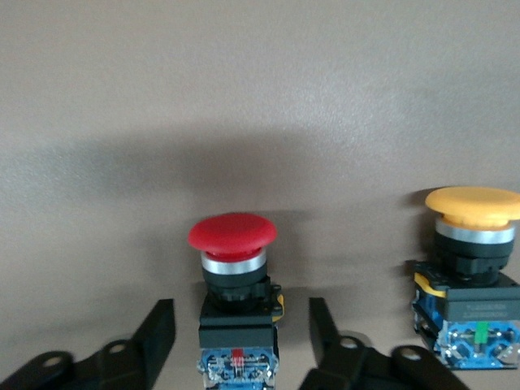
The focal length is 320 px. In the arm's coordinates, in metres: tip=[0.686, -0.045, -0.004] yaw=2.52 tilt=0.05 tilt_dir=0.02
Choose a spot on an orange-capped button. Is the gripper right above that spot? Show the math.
Orange-capped button: at (471, 260)
Where the gripper would land: (241, 310)
Error right in the image: about 0.097 m
Error up in the image: about 0.038 m
Image right, in the arm's axes = (cos(yaw), sin(yaw)) = (cos(2.52), sin(2.52)) = (-0.813, 0.582)
Image up, in the arm's axes = (-sin(yaw), cos(yaw)) = (-0.582, -0.813)
Move = error right * image right + error up * image up = 0.097 * (-0.813, 0.582) + 0.038 * (-0.582, -0.813) = (-0.101, 0.026) m
Target = tip + move = (0.686, -0.045) + (-0.101, 0.026) = (0.585, -0.019) m
Distance to move = sqrt((-0.101)^2 + 0.026^2) = 0.104 m
Lined up (within 0.02 m)? 0.104 >= 0.02, so no
